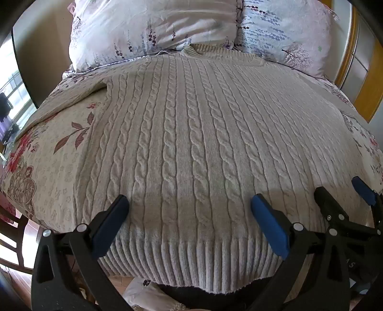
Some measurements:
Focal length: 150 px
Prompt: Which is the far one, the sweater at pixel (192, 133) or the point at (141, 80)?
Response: The point at (141, 80) sits farther back.

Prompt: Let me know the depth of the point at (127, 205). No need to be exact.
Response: It's 10 centimetres away.

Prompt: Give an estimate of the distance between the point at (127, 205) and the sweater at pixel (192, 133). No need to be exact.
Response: The distance is about 9 centimetres.

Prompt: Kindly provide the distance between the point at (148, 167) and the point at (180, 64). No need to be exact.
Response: About 26 centimetres, straight-line.

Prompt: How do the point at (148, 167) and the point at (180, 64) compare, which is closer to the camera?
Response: the point at (148, 167)

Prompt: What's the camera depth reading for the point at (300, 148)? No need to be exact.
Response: Close to 14 centimetres.

